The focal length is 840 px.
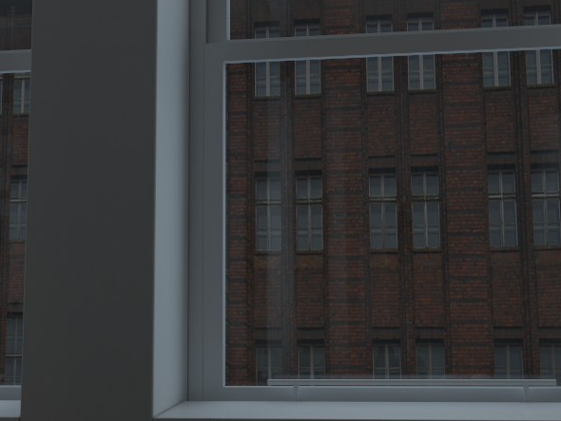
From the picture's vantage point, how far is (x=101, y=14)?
257 centimetres

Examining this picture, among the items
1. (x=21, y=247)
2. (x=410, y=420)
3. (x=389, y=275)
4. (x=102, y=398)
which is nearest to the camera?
(x=410, y=420)

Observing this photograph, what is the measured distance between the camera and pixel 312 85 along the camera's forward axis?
2778 millimetres

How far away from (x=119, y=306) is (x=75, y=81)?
688mm

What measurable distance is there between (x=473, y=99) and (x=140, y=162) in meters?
1.07

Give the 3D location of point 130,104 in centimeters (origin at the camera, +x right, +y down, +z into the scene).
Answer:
(-45, -32, 254)

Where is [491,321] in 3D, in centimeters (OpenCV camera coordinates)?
(66, 35, 263)

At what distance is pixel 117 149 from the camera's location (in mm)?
2538

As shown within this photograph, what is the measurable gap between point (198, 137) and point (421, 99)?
0.75 m

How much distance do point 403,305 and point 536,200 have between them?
54cm

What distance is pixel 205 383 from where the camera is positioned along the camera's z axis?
2788mm

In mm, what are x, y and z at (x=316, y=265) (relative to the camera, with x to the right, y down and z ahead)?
(116, 177, 2744)

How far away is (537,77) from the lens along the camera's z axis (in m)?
2.64

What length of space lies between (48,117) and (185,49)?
1.69 ft

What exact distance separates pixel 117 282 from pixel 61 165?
39cm

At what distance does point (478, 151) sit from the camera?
8.74 feet

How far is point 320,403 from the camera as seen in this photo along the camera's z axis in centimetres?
263

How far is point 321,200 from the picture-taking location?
2.75 m

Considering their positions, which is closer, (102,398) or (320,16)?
(102,398)

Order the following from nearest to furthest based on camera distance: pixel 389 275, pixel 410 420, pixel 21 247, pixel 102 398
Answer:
1. pixel 410 420
2. pixel 102 398
3. pixel 389 275
4. pixel 21 247

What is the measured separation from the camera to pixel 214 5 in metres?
2.89

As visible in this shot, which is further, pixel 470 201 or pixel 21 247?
pixel 21 247

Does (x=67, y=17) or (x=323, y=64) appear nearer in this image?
(x=67, y=17)
